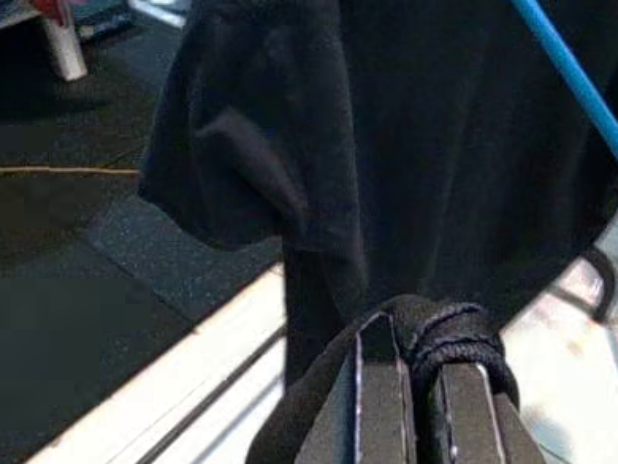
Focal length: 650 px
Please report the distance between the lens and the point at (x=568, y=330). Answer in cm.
It's roughly 105.8 centimetres from the lens.

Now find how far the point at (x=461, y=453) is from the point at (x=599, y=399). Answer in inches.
roughly 40.3 inches

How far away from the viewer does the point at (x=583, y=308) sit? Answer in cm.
It's roughly 108.9 centimetres from the lens.

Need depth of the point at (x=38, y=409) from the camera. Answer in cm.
About 93.4 centimetres from the camera.

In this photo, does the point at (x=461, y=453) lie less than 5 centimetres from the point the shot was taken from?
Nope

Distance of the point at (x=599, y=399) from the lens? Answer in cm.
About 96.4 centimetres.

